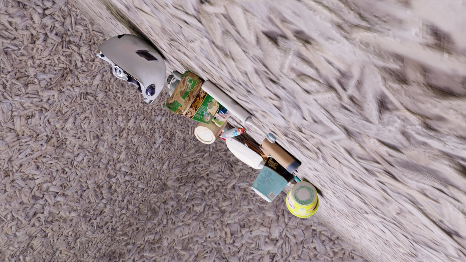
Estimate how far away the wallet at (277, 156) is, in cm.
110.4
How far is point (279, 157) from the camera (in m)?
0.878
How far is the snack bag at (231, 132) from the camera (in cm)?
112.4
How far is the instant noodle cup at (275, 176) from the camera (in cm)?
106.8
